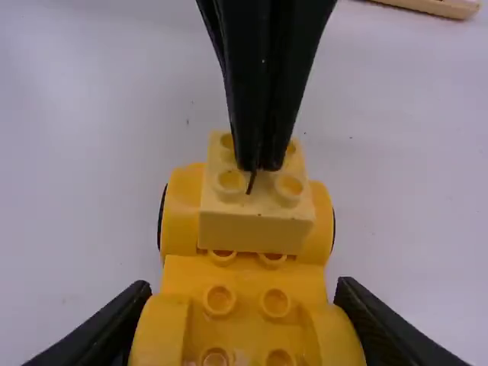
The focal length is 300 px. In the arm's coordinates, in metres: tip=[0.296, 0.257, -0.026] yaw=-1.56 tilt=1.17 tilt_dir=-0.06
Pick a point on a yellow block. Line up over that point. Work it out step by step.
Yellow block: pixel (270, 220)
Spot straight below the gripper: (247, 296)
Gap right in the picture ~ 0.003 m
Gap up in the picture ~ 0.012 m
Picture right, in the arm's axes = (cos(yaw), sin(yaw)) = (cos(-1.56), sin(-1.56)) = (0.011, -1.000)
Picture up, in the arm's axes = (-sin(yaw), cos(yaw)) = (1.000, 0.011)
Move = gap right * picture right + gap up * picture up = 0.003 * (0.011, -1.000) + 0.012 * (1.000, 0.011) = (0.012, -0.003) m
Goal = tip + move = (0.296, 0.257) + (0.012, -0.003) = (0.308, 0.254) m
Distance to move = sqrt(0.012**2 + (-0.003)**2) = 0.012 m
Already lined up (within 0.02 m)? 0.012 < 0.02, so yes
